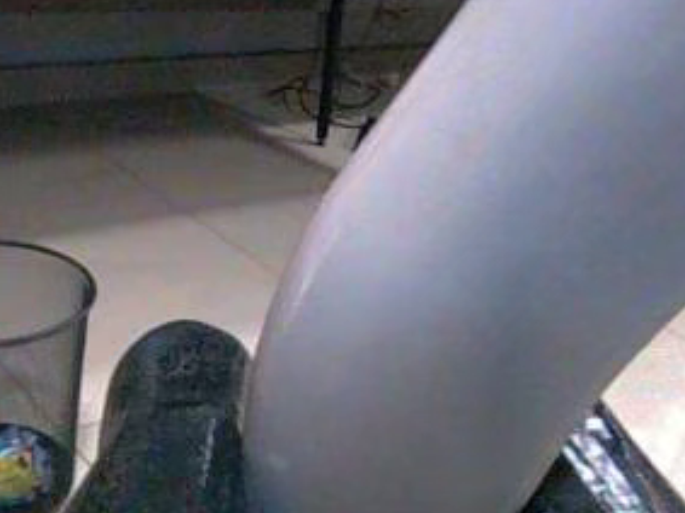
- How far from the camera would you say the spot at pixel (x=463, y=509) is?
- That's 6.4 centimeters.
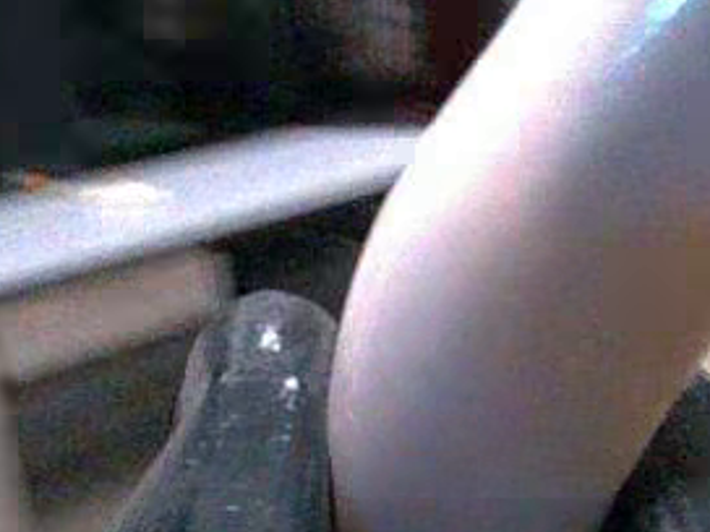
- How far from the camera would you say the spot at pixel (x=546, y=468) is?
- That's 6.3 centimeters.
